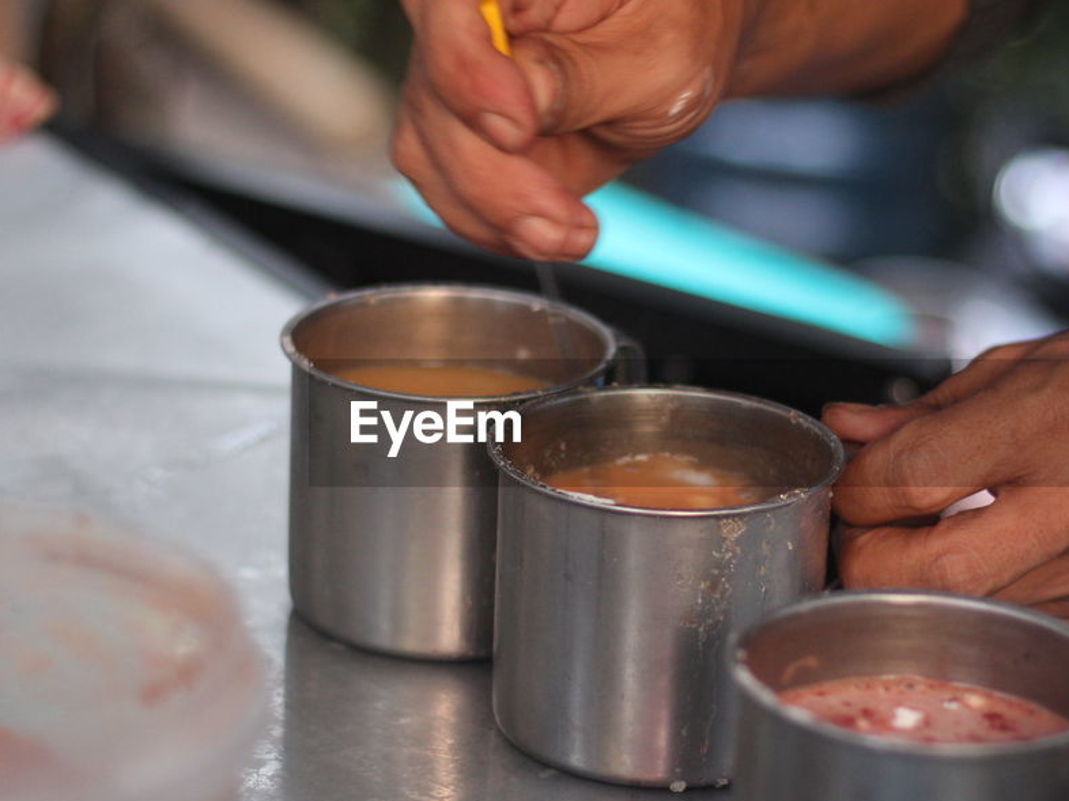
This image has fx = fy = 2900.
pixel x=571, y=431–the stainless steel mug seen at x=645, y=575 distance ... 80 mm
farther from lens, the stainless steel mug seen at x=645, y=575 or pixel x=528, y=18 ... pixel x=528, y=18
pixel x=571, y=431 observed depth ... 720 mm
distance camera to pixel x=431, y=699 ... 726 mm
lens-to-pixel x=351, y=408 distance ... 704 mm
